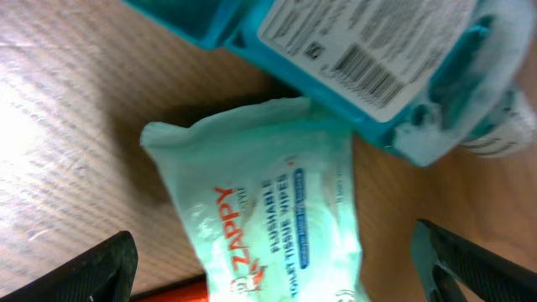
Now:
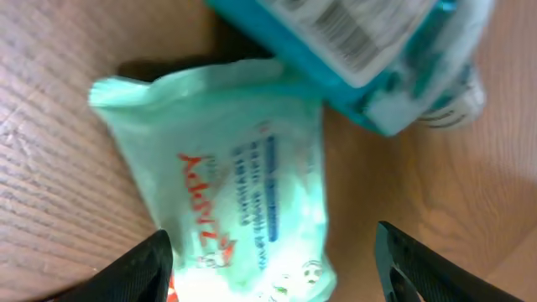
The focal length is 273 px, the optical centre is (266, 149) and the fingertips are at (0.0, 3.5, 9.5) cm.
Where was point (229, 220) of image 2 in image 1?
[259, 247]
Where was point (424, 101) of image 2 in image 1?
[458, 131]
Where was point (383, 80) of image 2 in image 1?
[408, 115]
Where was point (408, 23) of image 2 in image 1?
[432, 58]
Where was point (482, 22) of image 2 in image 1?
[523, 48]
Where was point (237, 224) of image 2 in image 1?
[267, 250]
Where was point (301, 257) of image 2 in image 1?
[334, 285]
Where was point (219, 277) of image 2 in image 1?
[250, 300]
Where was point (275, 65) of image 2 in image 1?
[303, 102]
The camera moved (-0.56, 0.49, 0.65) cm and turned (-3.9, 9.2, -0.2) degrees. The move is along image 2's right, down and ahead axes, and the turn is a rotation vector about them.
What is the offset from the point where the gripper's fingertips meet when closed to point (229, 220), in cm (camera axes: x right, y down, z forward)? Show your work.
Match in image 1: (259, 247)
Lens distortion: small
Without the rotation = (259, 247) rotated by (3.9, -9.2, 0.2) degrees = (215, 228)
Parallax in x = 215 − 229 = -14 px
Pixels from centre = 215 − 266 = -51 px
Depth = (focal length × move right − pixels from centre × move ahead) / parallax = (273 × (-0.56) − (-51) × 0.65) / (-14) = (-152.88 − (-33.15)) / (-14) = -119.73 / (-14) = 8.6 cm
Right of the camera = (x − centre x) × depth / focal length = (229 − 266) × 8.6 / 273 = -1.2 cm
Down from the camera = (y − centre y) × depth / focal length = (220 − 149) × 8.6 / 273 = 2.2 cm
Offset = (right, down, depth) − fingertips = (-1.2, 2.2, 8.6) − (0.0, 3.5, 9.5) = (-1.2, -1.3, -0.9) cm
If I closed now, would that point be between the fingertips? maybe
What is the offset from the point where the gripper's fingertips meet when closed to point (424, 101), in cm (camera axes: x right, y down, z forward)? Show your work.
Match in image 1: (458, 131)
Lens distortion: small
Without the rotation = (458, 131) rotated by (3.9, -9.2, 0.2) degrees = (400, 115)
Parallax in x = 400 − 424 = -24 px
Pixels from centre = 400 − 266 = 134 px
Depth = (focal length × move right − pixels from centre × move ahead) / parallax = (273 × (-0.56) − 134 × 0.65) / (-24) = (-152.88 − 87.1) / (-24) = -239.98 / (-24) = 10.0 cm
Right of the camera = (x − centre x) × depth / focal length = (424 − 266) × 10.0 / 273 = 5.8 cm
Down from the camera = (y − centre y) × depth / focal length = (101 − 149) × 10.0 / 273 = -1.8 cm
Offset = (right, down, depth) − fingertips = (5.8, -1.8, 10.0) − (0.0, 3.5, 9.5) = (5.8, -5.3, 0.5) cm
If I closed now, would that point be between the fingertips? no
